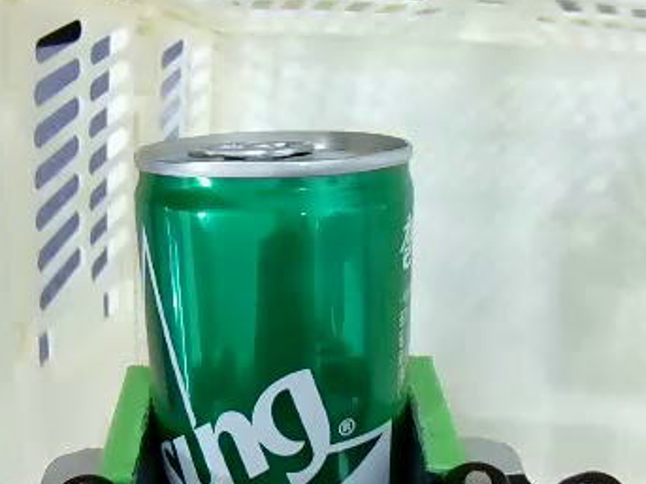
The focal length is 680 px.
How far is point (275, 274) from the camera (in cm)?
10.7
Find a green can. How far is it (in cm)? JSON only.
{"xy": [274, 234], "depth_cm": 10.6}
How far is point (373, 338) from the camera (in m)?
0.12
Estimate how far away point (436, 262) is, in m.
0.31
